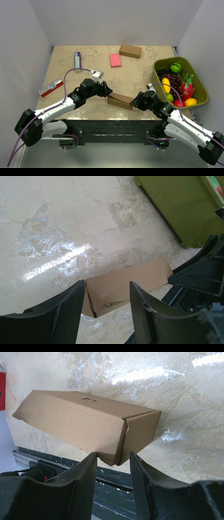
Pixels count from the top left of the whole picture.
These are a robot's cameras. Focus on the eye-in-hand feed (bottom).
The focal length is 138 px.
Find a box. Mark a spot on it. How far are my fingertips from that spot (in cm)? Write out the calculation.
Where the fingertips would meet: at (113, 454), depth ≈ 14.9 cm
Box: at (80, 425), depth ≈ 15.7 cm
Ahead = object depth - fingertip depth = 15.7 - 14.9 = 0.8 cm
Right of the fingertips ≈ -3.8 cm
Down from the fingertips ≈ -3.2 cm
Distance = √(ahead² + right² + down²) = √(0.8² + (-3.8)² + (-3.2)²) = 5.0 cm
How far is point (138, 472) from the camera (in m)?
0.094
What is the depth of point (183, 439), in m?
0.187
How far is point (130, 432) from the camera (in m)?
0.137
